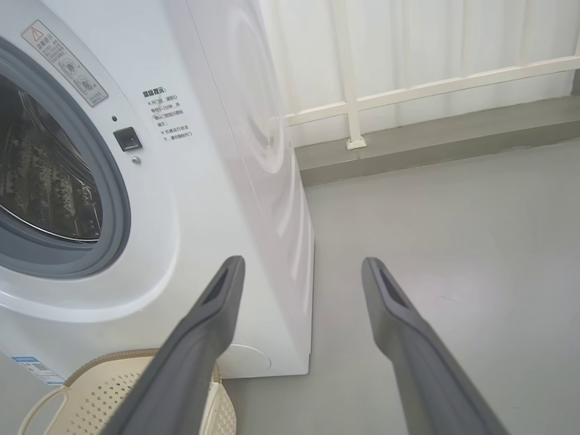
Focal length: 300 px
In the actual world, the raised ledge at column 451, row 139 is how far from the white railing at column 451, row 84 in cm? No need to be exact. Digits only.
20
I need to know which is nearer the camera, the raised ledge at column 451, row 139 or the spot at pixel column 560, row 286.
spot at pixel column 560, row 286
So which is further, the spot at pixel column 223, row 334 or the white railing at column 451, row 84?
white railing at column 451, row 84
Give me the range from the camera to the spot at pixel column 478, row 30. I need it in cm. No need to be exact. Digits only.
100
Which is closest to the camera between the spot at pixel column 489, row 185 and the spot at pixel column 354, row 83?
spot at pixel column 489, row 185
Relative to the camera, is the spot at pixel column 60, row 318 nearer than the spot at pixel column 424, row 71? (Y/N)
Y
